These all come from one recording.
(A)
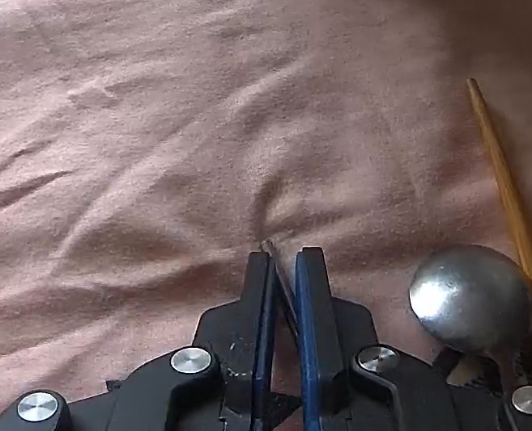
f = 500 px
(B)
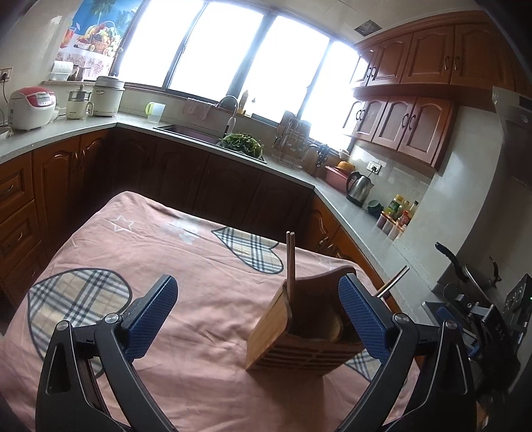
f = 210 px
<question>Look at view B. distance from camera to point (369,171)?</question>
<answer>61.8 in</answer>
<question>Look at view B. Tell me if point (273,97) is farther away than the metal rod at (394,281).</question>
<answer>yes</answer>
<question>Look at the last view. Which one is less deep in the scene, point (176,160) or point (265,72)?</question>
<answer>point (176,160)</answer>
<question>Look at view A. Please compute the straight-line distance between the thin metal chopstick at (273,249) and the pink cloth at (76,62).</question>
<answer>3.5 in</answer>
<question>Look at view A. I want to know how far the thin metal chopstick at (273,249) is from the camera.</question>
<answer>5.1 in</answer>
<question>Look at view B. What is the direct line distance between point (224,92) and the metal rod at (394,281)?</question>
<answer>77.1 in</answer>
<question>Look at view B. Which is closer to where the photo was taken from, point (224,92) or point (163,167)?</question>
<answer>point (163,167)</answer>
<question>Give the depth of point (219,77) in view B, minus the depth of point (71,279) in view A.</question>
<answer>57.2 in</answer>
